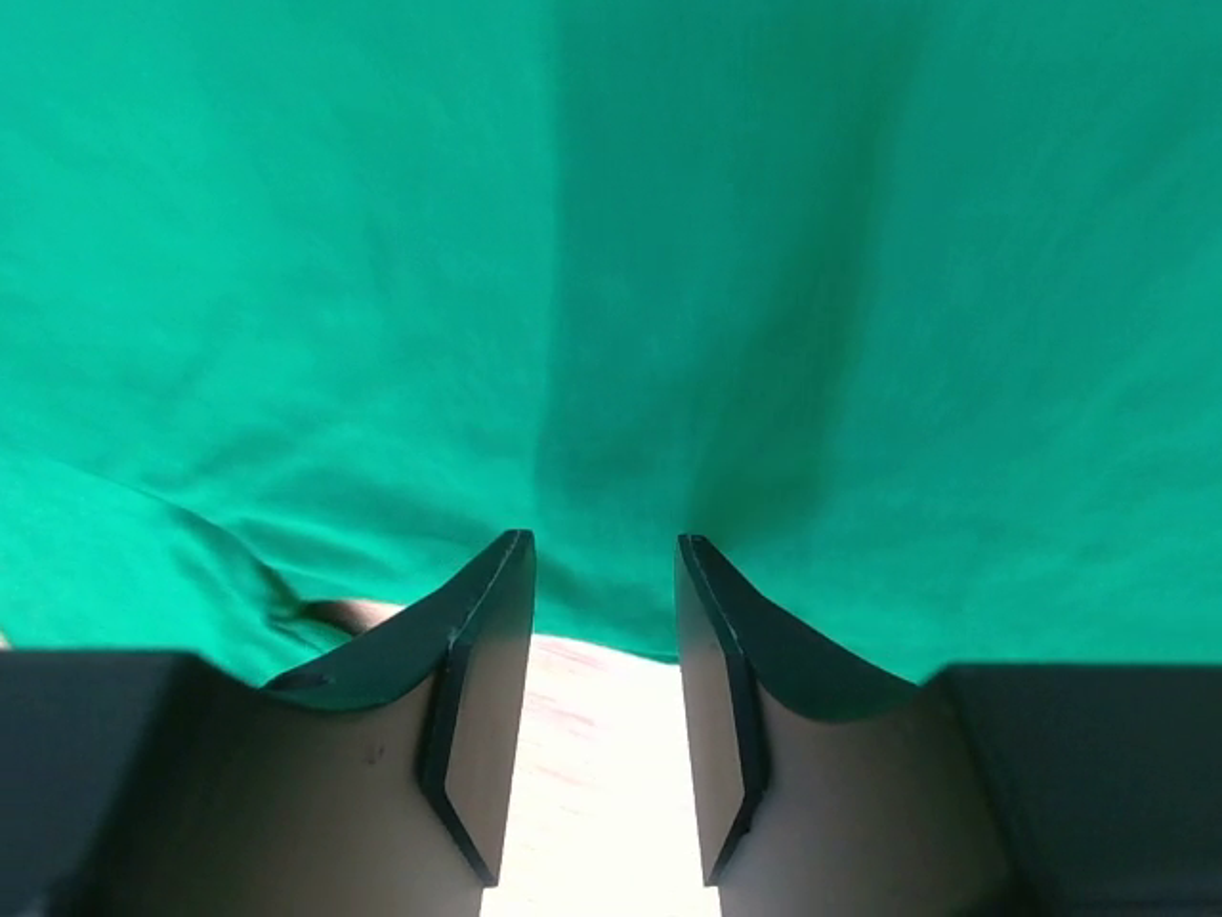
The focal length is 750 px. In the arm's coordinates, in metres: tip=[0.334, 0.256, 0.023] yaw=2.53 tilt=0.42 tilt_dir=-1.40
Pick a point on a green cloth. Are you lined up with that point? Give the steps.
Green cloth: at (837, 287)
Spot straight below the gripper: (609, 529)
Offset right in the picture ≈ 0.037 m
Offset up in the picture ≈ 0.057 m
Picture right, in the arm's axes = (cos(yaw), sin(yaw)) = (cos(2.53), sin(2.53)) = (-0.819, 0.574)
Picture up, in the arm's axes = (-sin(yaw), cos(yaw)) = (-0.574, -0.819)
Move = offset right × picture right + offset up × picture up = 0.037 × (-0.819, 0.574) + 0.057 × (-0.574, -0.819) = (-0.063, -0.025) m
Target = tip + move = (0.334, 0.256) + (-0.063, -0.025) = (0.271, 0.231) m
Distance to move = √((-0.063)² + (-0.025)²) = 0.068 m
Lined up (within 0.02 m)? 0.068 ≥ 0.02, so no
